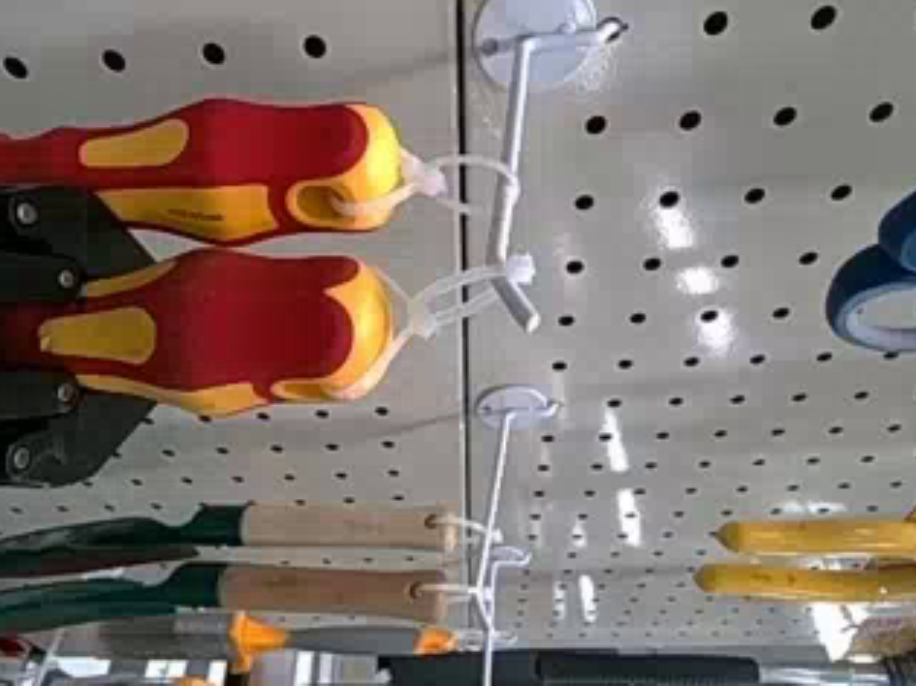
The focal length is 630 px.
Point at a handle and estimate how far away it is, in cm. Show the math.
Position in the image: (289, 591)
Opposite edges: (219, 592), (440, 597)
Size in the image = sqrt((440 - 219)^2 + (597 - 592)^2) = 221 px
True size: about 8.7 cm
Distance = focal length * true size / size in the image = 630 * 8.7 / 221 = 24.8 cm
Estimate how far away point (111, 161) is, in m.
0.12
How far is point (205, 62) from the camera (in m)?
0.18
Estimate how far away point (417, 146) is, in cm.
19.9
